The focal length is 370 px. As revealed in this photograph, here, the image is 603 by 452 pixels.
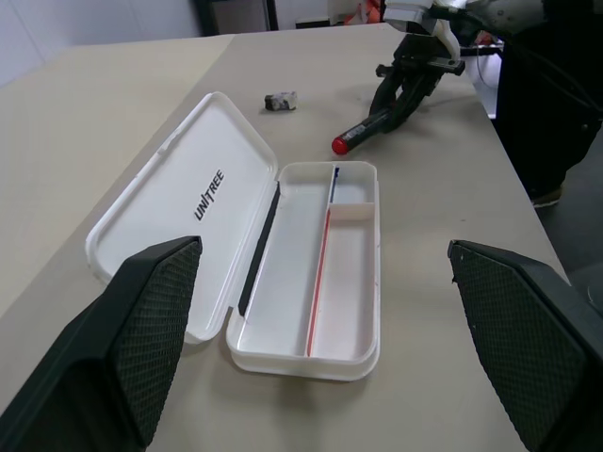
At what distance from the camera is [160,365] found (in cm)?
7.4

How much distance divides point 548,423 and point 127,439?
0.073m

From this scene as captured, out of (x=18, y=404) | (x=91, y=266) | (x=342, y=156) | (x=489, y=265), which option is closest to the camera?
(x=18, y=404)

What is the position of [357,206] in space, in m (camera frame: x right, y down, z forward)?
(0.044, -0.017, 0.292)

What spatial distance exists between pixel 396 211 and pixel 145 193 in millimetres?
189

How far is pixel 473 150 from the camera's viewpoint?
0.357 metres

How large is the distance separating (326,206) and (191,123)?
118 mm

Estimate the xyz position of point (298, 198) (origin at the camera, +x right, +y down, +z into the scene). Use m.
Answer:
(-0.003, -0.026, 0.327)

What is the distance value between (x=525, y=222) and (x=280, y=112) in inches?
11.94

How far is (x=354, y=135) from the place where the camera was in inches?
14.39

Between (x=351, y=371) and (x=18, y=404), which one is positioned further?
(x=351, y=371)

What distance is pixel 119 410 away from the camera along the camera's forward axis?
0.061 metres

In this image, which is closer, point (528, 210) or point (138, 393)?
point (138, 393)

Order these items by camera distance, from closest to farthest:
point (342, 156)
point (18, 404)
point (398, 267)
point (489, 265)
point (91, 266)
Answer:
point (18, 404) → point (489, 265) → point (91, 266) → point (398, 267) → point (342, 156)

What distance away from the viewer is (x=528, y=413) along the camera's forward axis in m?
0.068

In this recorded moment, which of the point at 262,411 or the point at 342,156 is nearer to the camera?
the point at 262,411

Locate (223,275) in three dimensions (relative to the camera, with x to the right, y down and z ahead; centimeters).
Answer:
(-5.2, 3.2, 24.9)

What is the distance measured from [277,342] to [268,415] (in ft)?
0.140

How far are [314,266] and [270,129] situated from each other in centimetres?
22.6

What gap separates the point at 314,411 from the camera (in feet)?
0.611

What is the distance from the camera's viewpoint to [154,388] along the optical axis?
7.1cm

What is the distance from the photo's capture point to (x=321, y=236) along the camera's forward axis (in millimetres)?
285

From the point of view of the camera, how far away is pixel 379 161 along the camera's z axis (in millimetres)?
359
